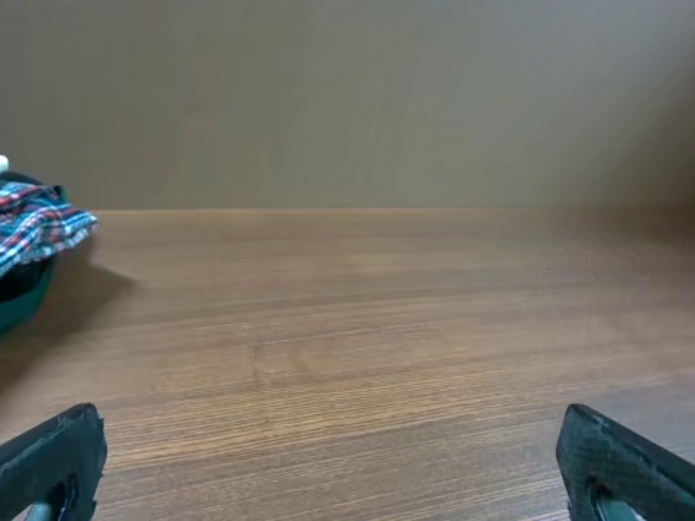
Say the depth of the spot at 252,278. Report lengths in meters. Roughly is fine. Digits only. -> 0.47
What's the camera depth reading for the spot at 519,39? Report lengths in meters. Roughly is fine. Digits only. -> 0.62
The spot at 162,316 and the spot at 186,392: distance? Report lengths in meters. Roughly is fine. Digits only. -> 0.10
If you stretched a string from the spot at 203,394 straight to the spot at 519,39, how long would it be? Report lengths in meters. Roughly is fine. Digits only. -> 0.59
closest to cam between the spot at 556,337 and the spot at 479,398? -> spot at 479,398
Where along the depth axis is the spot at 186,392, counting from the camera? Report lengths in meters. Roughly is fine. Digits only. -> 0.33
Who's farther from the camera here, the spot at 162,316 or the spot at 203,394? -> spot at 162,316
If you stretched a string from the spot at 252,278 straight to the spot at 479,398, how long would it be? Report lengths in meters. Roughly is fine. Digits only. -> 0.24
